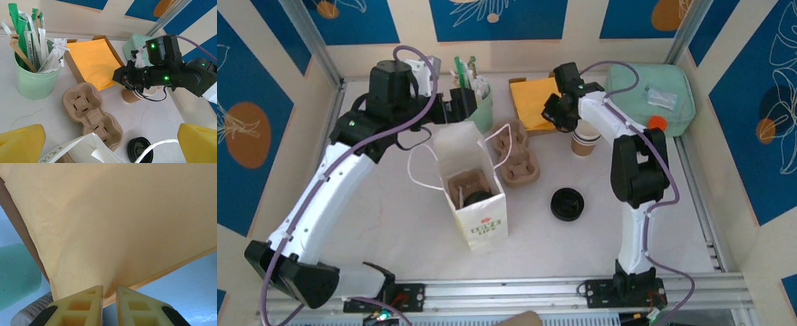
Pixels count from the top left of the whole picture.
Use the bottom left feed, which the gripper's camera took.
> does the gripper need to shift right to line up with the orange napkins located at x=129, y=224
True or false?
True
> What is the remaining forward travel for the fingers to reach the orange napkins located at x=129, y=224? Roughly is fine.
4 centimeters or so.
